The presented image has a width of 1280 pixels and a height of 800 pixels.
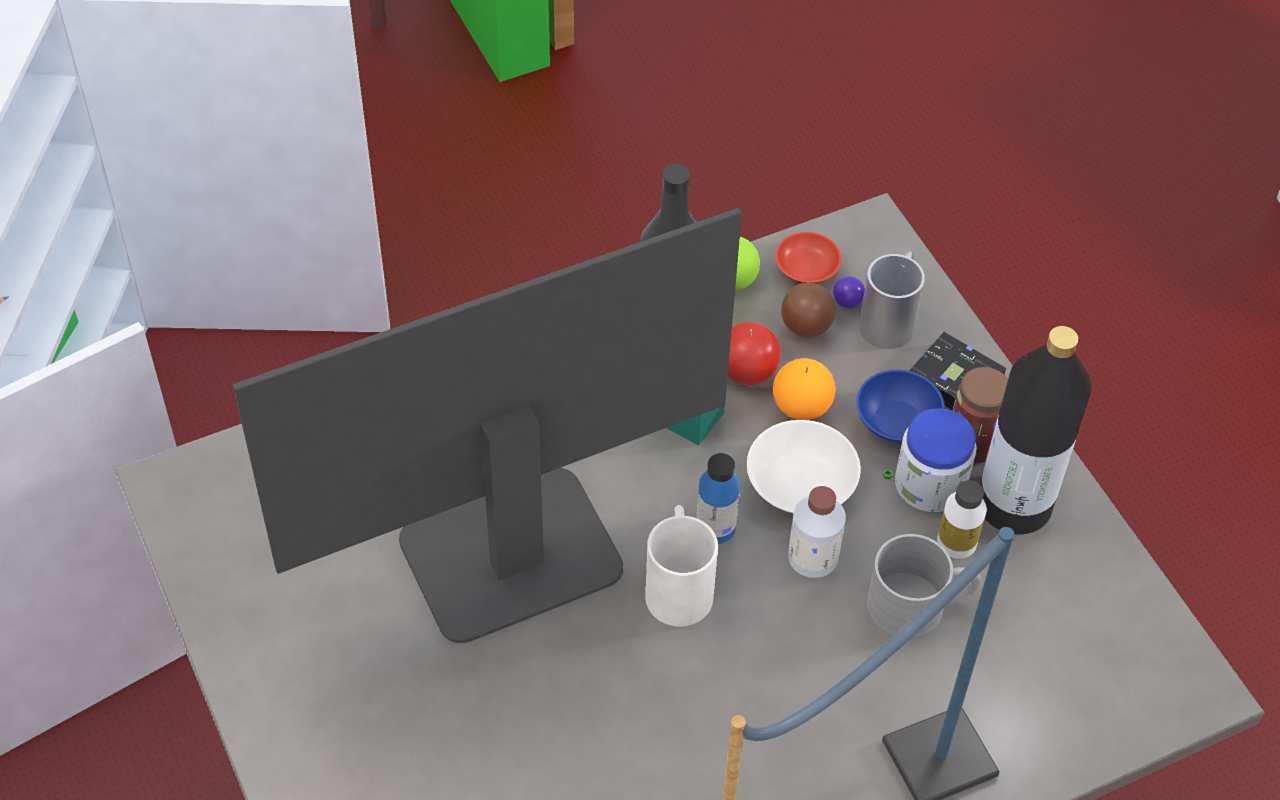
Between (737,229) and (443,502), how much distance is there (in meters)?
0.436

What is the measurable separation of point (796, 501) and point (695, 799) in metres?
0.393

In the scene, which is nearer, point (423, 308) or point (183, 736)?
point (183, 736)

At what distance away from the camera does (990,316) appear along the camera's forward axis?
11.091 ft

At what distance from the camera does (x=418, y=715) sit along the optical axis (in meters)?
2.243

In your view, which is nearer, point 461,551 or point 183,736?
point 461,551

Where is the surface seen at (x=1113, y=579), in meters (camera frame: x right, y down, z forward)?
(0.536, 0.203, 2.360)

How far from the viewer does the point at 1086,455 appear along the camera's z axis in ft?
10.569

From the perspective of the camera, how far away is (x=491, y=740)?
2227 mm

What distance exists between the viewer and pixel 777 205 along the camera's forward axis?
3.514 m

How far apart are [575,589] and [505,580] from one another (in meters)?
0.079

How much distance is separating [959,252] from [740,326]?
1072mm

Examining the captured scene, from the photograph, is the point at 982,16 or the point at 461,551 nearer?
the point at 461,551

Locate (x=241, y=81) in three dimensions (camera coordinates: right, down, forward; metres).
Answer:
(-0.551, -0.440, 2.884)

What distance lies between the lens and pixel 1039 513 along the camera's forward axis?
2365 mm

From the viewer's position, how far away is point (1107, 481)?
10.477 ft

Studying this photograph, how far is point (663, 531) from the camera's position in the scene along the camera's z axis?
7.479 ft
